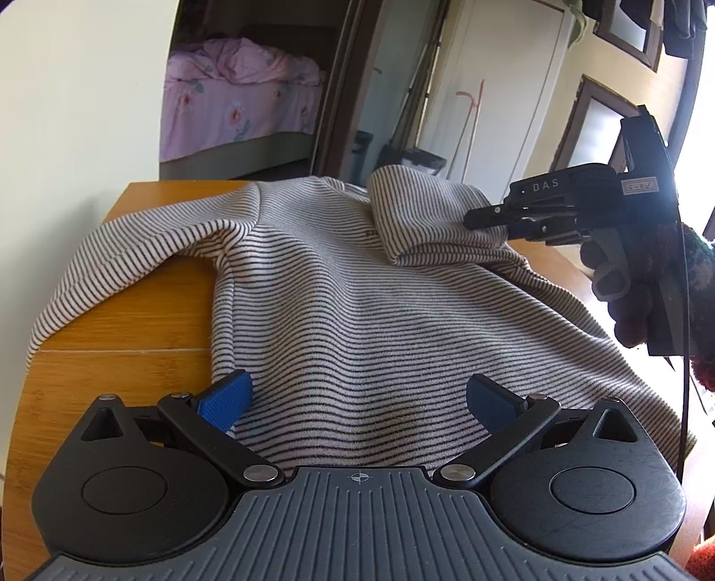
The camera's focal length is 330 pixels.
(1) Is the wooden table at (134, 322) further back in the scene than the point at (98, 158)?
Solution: no
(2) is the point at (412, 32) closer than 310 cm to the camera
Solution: yes
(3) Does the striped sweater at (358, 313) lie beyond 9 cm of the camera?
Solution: yes
